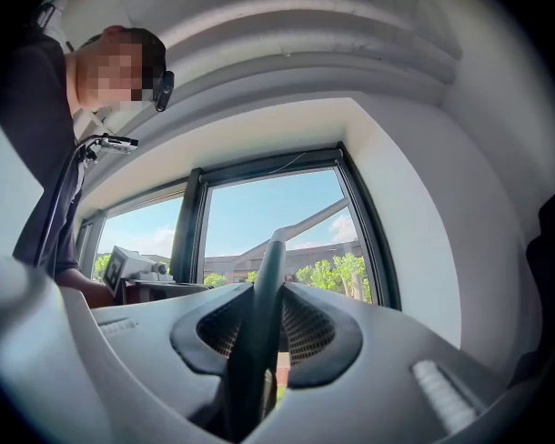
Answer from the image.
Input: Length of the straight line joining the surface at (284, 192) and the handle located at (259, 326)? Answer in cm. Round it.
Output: 67 centimetres
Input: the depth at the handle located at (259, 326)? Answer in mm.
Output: 80 millimetres
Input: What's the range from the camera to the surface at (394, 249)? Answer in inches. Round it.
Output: 15 inches
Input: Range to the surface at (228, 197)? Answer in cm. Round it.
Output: 74 centimetres
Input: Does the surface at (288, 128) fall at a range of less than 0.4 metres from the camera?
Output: No
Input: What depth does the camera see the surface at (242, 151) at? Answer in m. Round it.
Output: 0.67 metres
